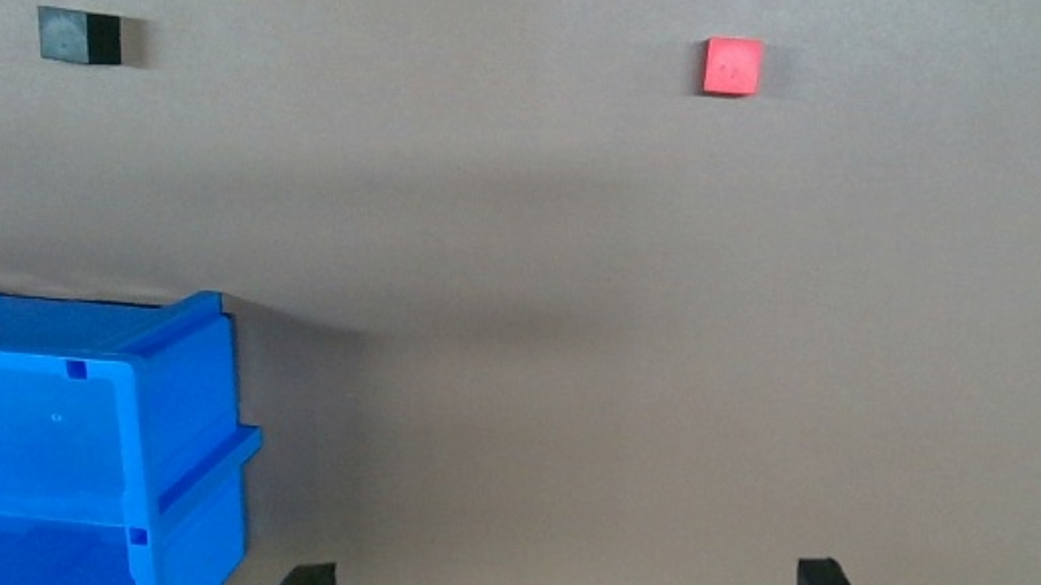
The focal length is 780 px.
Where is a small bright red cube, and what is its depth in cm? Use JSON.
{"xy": [733, 61], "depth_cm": 52.0}
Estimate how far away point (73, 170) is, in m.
0.596
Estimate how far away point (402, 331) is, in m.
0.616
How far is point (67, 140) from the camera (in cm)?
59.0
